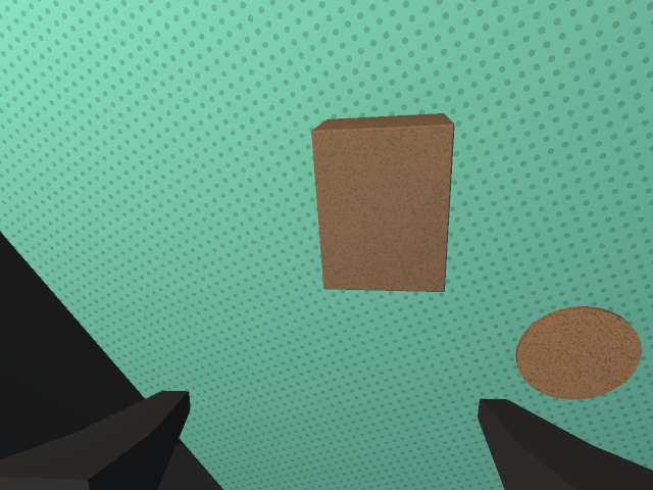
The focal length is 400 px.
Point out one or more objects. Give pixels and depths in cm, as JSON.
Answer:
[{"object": "coaster", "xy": [579, 352], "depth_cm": 30.1}, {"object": "box", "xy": [384, 201], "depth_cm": 22.6}]

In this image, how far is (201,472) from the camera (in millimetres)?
1552

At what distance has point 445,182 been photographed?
8.51 inches

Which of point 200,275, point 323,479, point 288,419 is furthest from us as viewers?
point 323,479

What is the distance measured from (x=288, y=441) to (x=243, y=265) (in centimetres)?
19.7

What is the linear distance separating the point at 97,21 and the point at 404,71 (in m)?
0.21

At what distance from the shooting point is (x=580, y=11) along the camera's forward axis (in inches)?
8.70

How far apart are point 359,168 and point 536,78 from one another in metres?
0.12

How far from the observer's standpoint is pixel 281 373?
0.36 meters

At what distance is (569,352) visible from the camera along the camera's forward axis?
30.3cm

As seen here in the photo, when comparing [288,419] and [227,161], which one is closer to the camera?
[227,161]

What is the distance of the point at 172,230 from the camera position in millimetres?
322

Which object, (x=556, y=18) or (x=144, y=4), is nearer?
(x=556, y=18)

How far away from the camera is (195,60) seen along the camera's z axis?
266 mm

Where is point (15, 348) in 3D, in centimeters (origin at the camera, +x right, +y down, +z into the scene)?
(-127.0, 42.3, 162.8)

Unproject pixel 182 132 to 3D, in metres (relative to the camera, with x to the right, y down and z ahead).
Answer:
(-0.104, -0.081, 0.287)

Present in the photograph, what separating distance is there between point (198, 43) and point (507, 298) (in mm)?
281

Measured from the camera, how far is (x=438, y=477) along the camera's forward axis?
0.39 meters
